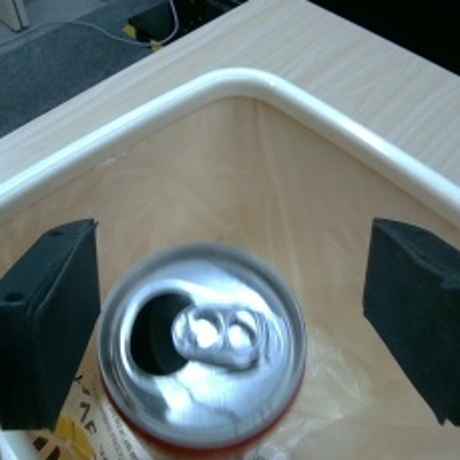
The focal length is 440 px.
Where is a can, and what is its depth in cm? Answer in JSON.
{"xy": [201, 340], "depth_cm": 11.3}
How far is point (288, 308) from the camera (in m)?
0.12
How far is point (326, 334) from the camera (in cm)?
25.7
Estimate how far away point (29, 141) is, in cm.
35.9
